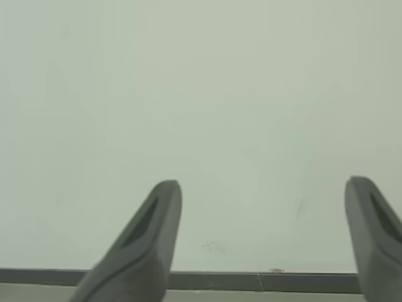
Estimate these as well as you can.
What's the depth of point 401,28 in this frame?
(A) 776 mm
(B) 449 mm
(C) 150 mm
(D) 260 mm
B
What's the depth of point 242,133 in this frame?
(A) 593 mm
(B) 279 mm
A
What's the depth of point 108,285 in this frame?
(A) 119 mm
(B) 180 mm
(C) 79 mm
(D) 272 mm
C
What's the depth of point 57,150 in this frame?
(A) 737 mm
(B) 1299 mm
A
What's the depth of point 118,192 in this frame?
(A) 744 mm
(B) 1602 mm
A
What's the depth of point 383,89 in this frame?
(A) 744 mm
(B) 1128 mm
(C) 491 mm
C
